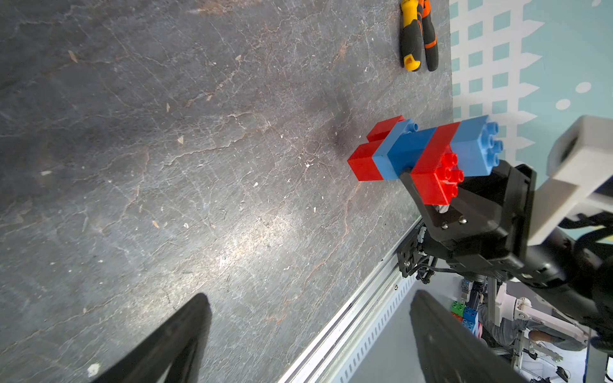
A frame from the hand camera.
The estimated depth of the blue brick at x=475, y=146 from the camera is 0.157 metres.
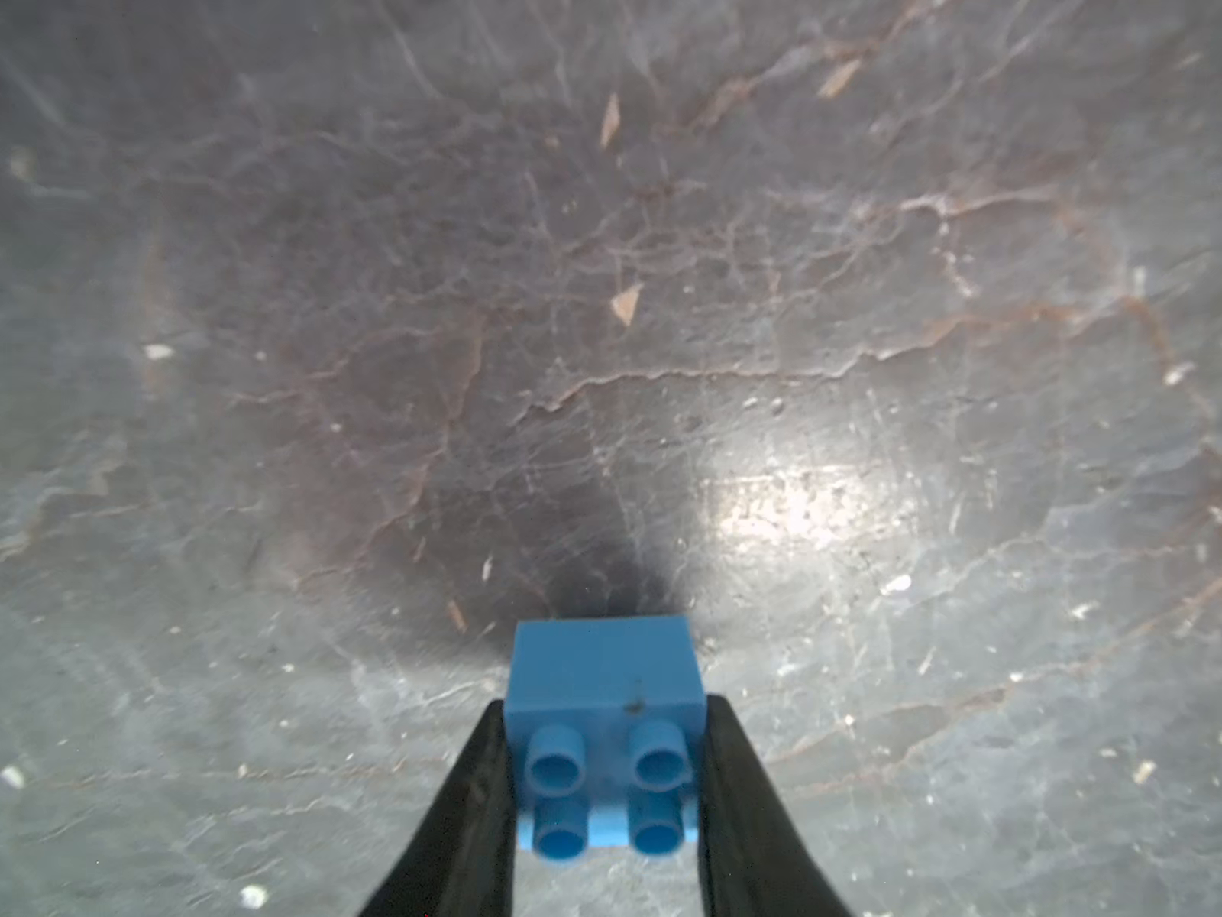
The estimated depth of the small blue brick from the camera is 0.083 metres.
